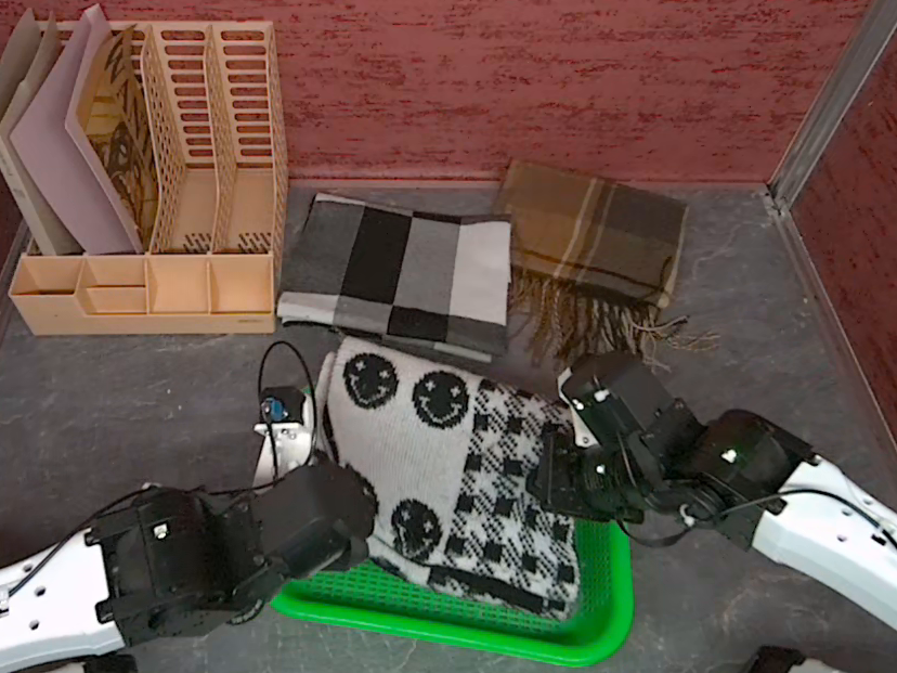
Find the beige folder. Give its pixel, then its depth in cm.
(47, 235), 99.3 cm
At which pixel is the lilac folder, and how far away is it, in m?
(75, 191), 0.990 m
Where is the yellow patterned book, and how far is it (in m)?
(114, 125), 1.009 m
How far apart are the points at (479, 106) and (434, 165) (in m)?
0.133
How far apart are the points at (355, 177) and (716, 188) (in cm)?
57.3
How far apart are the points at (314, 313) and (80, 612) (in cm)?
61.5
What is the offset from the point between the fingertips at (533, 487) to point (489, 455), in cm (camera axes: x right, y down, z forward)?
-4.2, -2.8, 1.2
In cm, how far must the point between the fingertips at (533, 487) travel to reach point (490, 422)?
7.6
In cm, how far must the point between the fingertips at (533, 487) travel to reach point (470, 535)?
7.9
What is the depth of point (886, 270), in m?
1.037
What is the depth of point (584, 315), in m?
1.068
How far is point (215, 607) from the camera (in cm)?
48.6
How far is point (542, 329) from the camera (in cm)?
105.4
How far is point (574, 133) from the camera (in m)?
1.200
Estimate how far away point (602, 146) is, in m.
1.219
